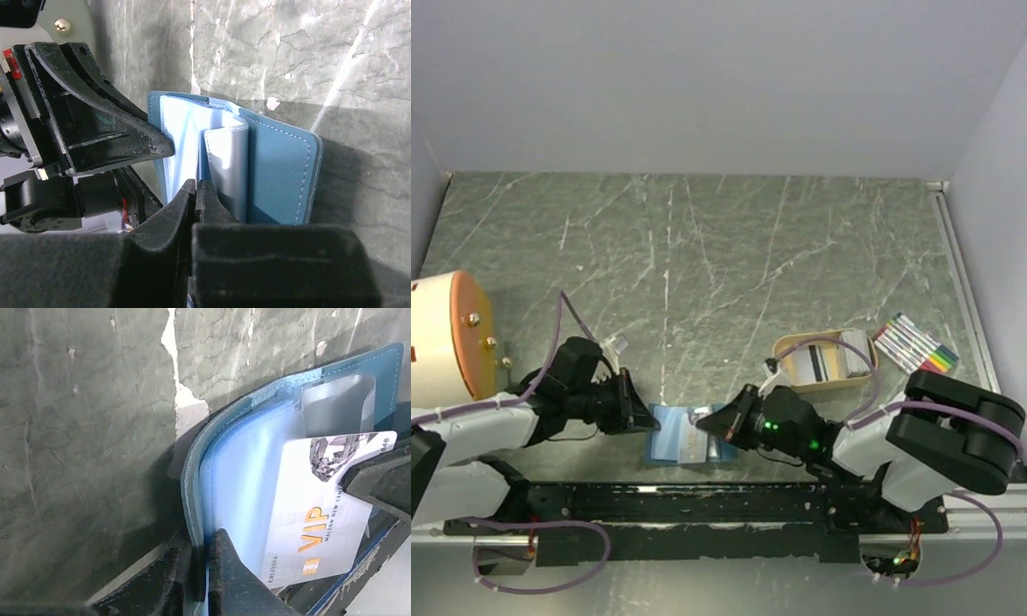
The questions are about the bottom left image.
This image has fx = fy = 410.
fingertip advance needed to reach the white credit card located at [318, 527] ... 2.6 cm
the white credit card located at [318, 527] lateral side relative to the gripper ... Right
